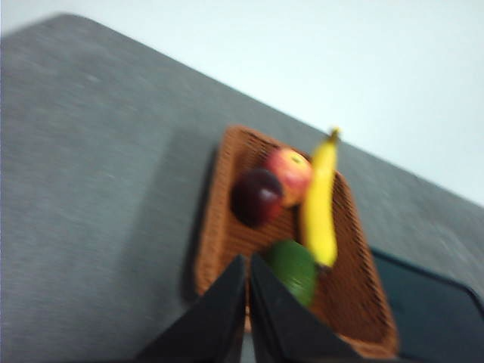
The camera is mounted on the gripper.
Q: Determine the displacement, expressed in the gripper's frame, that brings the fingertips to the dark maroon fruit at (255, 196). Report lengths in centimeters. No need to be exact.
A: right by 1 centimeter / down by 8 centimeters / forward by 24 centimeters
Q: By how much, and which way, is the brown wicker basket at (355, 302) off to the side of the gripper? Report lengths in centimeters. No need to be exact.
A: right by 11 centimeters
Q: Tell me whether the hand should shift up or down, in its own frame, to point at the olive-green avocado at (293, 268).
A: down
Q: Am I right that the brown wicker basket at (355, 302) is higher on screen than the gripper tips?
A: no
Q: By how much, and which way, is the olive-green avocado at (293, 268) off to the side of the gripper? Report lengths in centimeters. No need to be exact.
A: right by 4 centimeters
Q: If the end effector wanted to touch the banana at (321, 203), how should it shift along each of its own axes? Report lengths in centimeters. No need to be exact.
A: right by 9 centimeters / down by 11 centimeters / forward by 29 centimeters
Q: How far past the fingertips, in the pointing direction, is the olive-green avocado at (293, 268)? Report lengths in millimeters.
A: 162 millimeters
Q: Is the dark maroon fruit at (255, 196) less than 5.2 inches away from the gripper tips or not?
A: no
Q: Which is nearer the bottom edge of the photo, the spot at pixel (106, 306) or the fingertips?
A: the spot at pixel (106, 306)
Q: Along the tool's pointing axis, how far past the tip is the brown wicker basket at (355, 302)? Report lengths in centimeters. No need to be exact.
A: 18 centimeters
